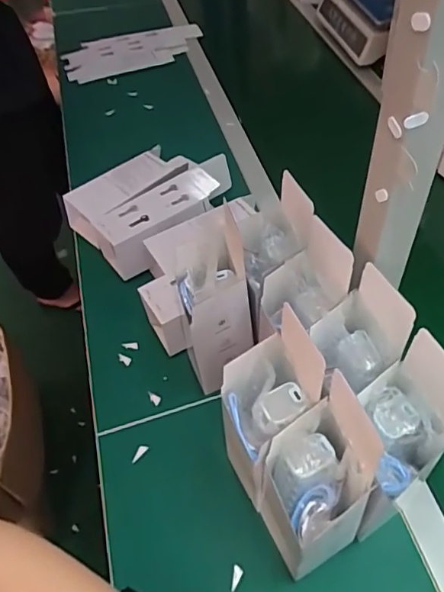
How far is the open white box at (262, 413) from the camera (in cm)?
45.2
